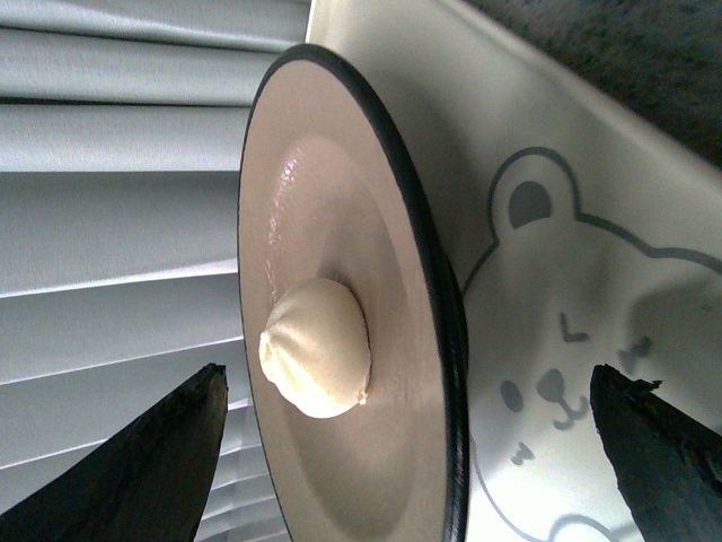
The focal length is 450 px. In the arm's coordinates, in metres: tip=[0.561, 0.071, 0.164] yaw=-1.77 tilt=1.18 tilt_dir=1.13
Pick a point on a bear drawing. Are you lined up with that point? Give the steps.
Bear drawing: at (564, 373)
Where the gripper would land, going straight down: (568, 340)
Offset right in the image ≈ 0.001 m
Offset up in the image ≈ -0.009 m
Image right, in the arm's axes = (cos(yaw), sin(yaw)) = (cos(-1.77), sin(-1.77)) = (-0.198, -0.980)
Image up, in the arm's axes = (-sin(yaw), cos(yaw)) = (0.980, -0.198)
Move = offset right · image right + offset up · image up = 0.001 · (-0.198, -0.980) + (-0.009) · (0.980, -0.198) = (-0.009, 0.001) m
Target = tip + move = (0.561, 0.071) + (-0.009, 0.001) = (0.552, 0.072) m
Distance to move = √((-0.009)² + 0.001²) = 0.009 m
Lined up (within 0.02 m)? 0.009 < 0.02, so yes
